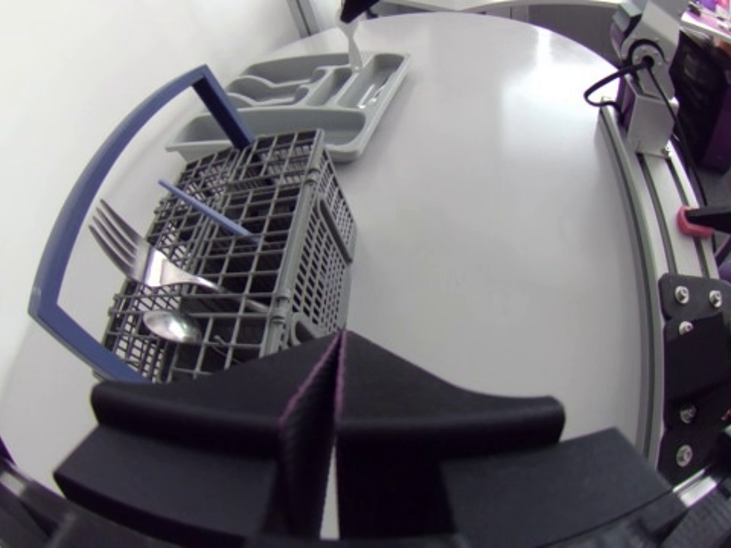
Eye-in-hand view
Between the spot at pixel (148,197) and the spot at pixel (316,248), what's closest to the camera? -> The spot at pixel (316,248)
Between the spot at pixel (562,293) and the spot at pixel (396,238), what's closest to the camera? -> The spot at pixel (562,293)
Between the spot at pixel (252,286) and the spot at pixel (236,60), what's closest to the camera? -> The spot at pixel (252,286)
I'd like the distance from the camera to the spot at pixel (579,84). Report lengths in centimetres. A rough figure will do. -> About 41cm
